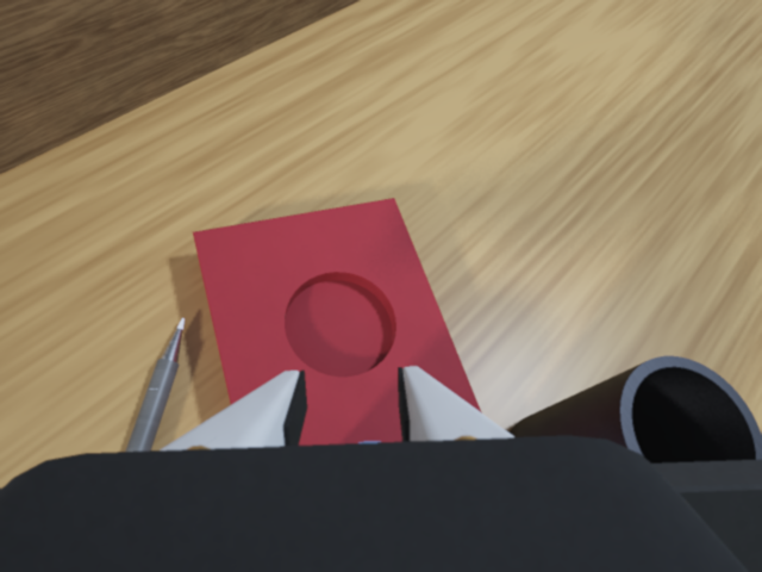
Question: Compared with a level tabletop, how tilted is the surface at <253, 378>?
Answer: 0°

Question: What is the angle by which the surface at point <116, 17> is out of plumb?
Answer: 0°

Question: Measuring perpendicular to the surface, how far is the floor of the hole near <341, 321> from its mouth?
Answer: 0.7 centimeters

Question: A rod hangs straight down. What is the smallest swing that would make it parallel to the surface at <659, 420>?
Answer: 0°

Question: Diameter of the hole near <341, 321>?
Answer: 4.1 centimeters

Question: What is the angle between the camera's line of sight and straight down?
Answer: 29°

